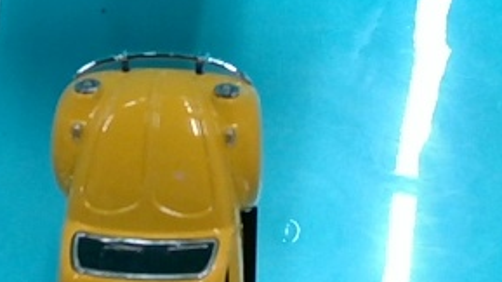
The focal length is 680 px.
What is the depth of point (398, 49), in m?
0.231
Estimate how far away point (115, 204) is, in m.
0.137
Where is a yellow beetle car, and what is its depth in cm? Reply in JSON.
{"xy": [155, 131], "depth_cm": 14.0}
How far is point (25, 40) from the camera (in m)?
0.244
